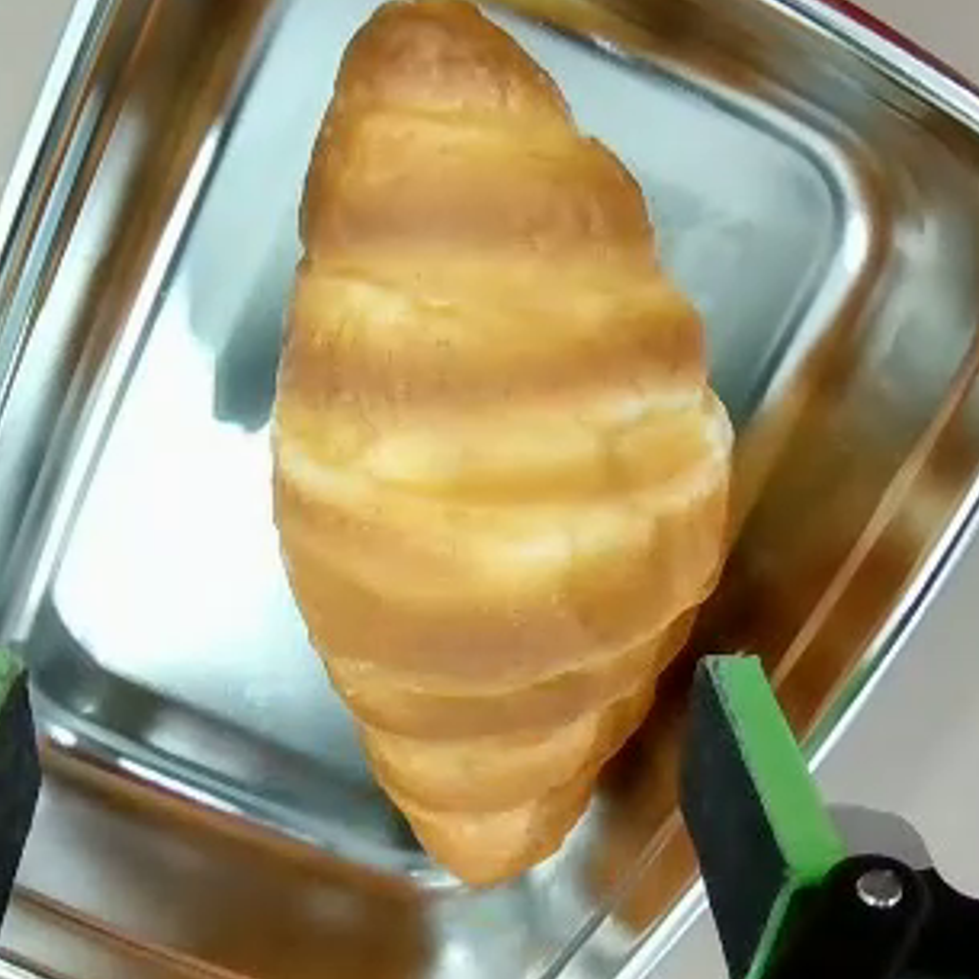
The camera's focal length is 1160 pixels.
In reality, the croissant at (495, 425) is 0.064 m wide.
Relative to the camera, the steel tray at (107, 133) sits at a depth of 0.143 m.
